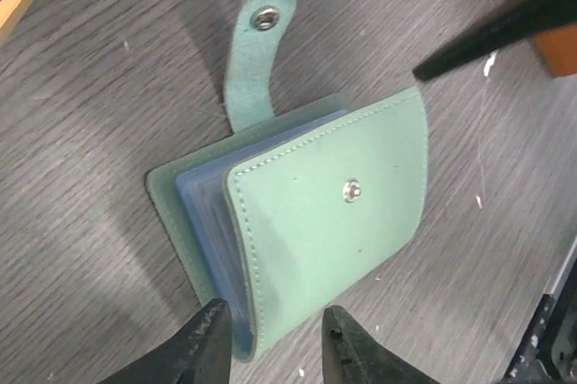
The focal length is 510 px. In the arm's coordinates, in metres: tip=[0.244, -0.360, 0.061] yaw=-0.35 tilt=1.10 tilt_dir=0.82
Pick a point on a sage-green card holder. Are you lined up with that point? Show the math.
Sage-green card holder: pixel (318, 195)
Spot straight below the gripper: (251, 311)
Error right in the image: about 0.021 m
Error up in the image: about 0.039 m
Image right, in the arm's axes = (cos(yaw), sin(yaw)) = (cos(-0.35), sin(-0.35)) = (0.939, -0.343)
Image up, in the arm's axes = (-sin(yaw), cos(yaw)) = (0.343, 0.939)
Move = error right * image right + error up * image up = 0.021 * (0.939, -0.343) + 0.039 * (0.343, 0.939) = (0.033, 0.029) m
Goal = tip + move = (0.244, -0.360) + (0.033, 0.029) = (0.277, -0.331) m
Length of the move = sqrt(0.033^2 + 0.029^2) = 0.044 m
Lined up (within 0.02 m)? 0.044 >= 0.02, so no
